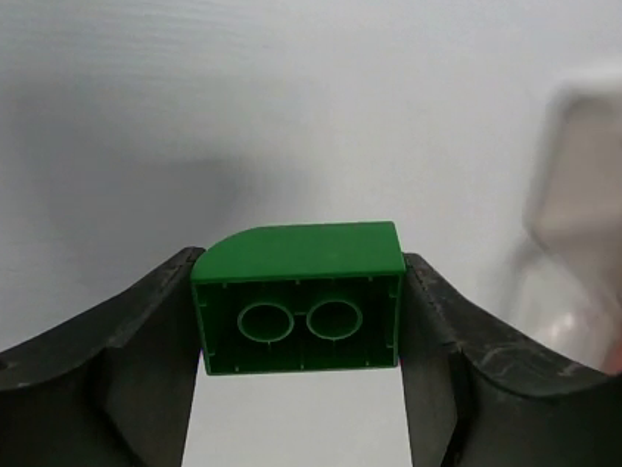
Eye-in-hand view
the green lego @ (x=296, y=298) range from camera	5.1 in
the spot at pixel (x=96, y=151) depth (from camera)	7.3 in
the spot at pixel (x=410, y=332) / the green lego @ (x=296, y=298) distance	1.0 in
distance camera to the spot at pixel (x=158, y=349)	4.1 in
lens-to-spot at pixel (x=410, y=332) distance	4.9 in
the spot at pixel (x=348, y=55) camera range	7.9 in
